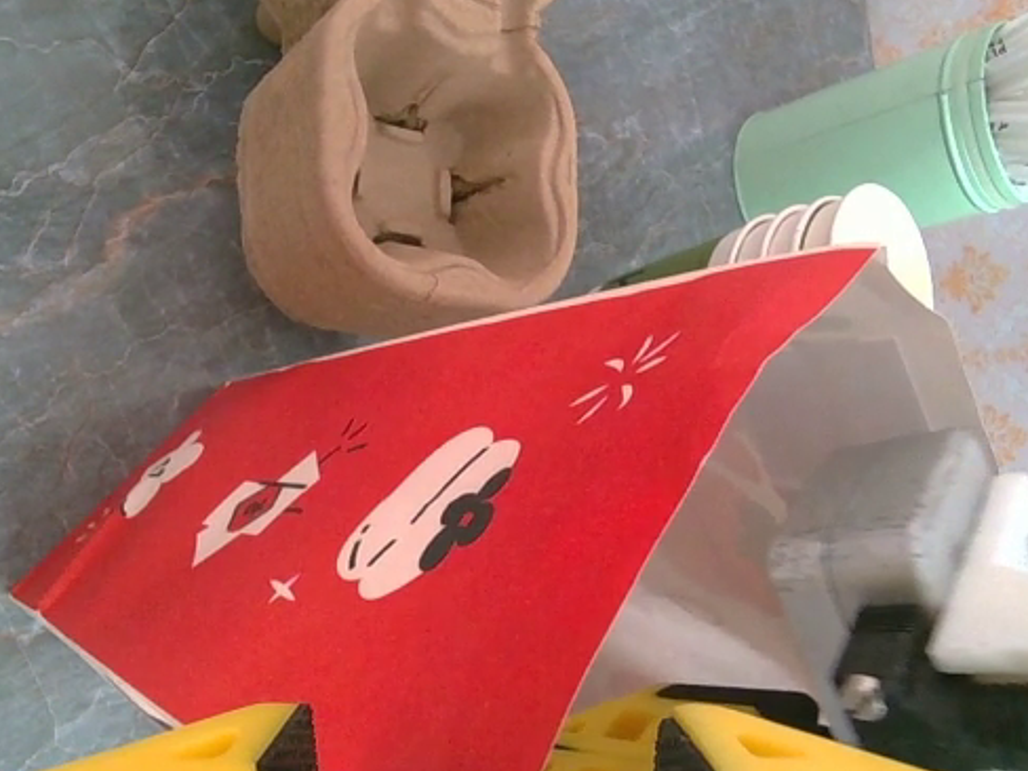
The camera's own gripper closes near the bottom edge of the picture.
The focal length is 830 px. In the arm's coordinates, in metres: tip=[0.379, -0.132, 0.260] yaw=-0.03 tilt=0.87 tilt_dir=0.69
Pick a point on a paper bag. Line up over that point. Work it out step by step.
Paper bag: pixel (403, 536)
Spot straight below the gripper: (450, 729)
Error right in the picture: about 0.014 m, ignoring height (the point only appears left of the landing spot because of the viewpoint)
Error up in the picture: about 0.021 m
Picture right, in the arm's axes = (cos(yaw), sin(yaw)) = (cos(-0.03), sin(-0.03)) = (1.000, -0.030)
Picture up, in the arm's axes = (-sin(yaw), cos(yaw)) = (0.030, 1.000)
Move = error right * picture right + error up * picture up = 0.014 * (1.000, -0.030) + 0.021 * (0.030, 1.000) = (0.015, 0.021) m
Target = tip + move = (0.379, -0.132) + (0.015, 0.021) = (0.394, -0.111) m
Distance to move = sqrt(0.015^2 + 0.021^2) = 0.026 m
Lined up already (within 0.02 m)? 0.026 >= 0.02, so no
